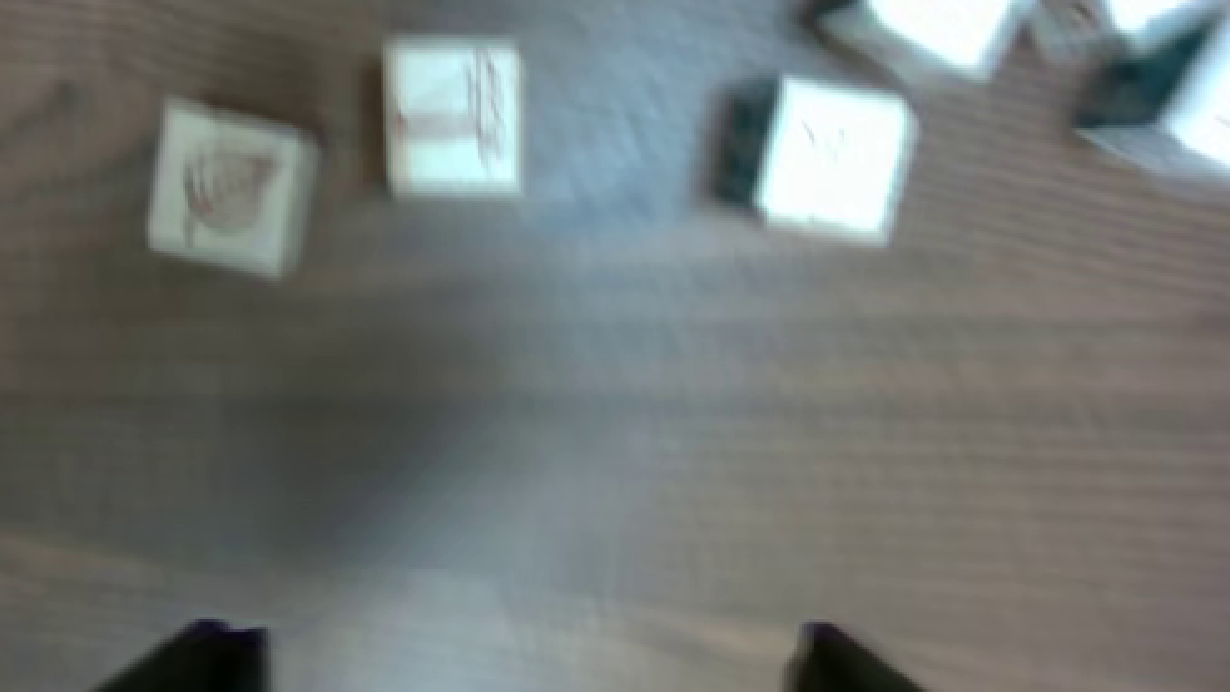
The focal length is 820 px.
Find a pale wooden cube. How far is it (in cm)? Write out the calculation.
Location: (825, 139)
Edge pixels: (805, 232), (834, 87)
Span in pixels = sqrt((834 - 805)^2 + (232 - 87)^2) = 148 px
Real span: about 3.2 cm
Distance = focal length * real span / span in pixels = 820 * 3.2 / 148 = 17.7 cm
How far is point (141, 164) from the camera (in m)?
0.20
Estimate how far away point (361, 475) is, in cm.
22.7
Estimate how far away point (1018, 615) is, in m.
0.26
